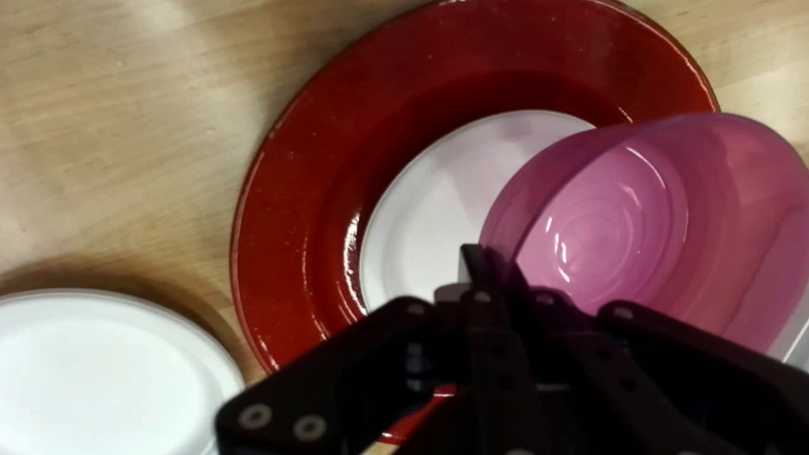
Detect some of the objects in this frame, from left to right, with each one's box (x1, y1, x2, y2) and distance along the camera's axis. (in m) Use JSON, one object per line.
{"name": "white lid", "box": [0, 289, 244, 455], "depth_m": 0.233}
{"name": "red plate", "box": [231, 0, 718, 372], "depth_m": 0.205}
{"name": "white lid", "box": [359, 110, 593, 311], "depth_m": 0.226}

